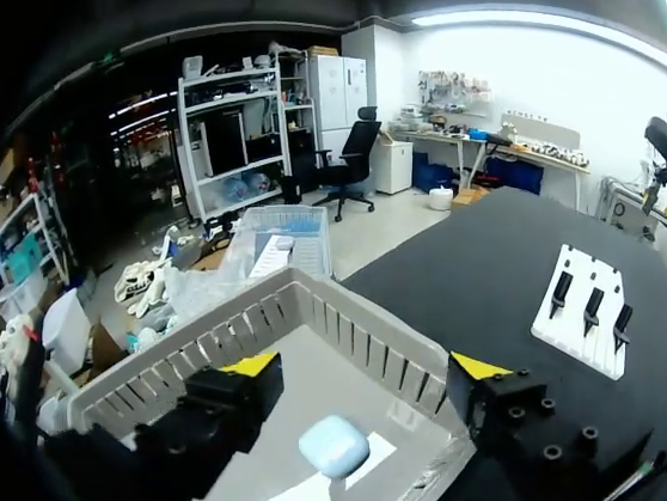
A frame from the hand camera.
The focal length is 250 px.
From where the picture was taken, the point at [421, 144] is about 3.32 meters away.
The point at [231, 127] appears at a camera distance of 2.42 meters.
The estimated depth of the point at [352, 432] from the camera is 0.16 meters.
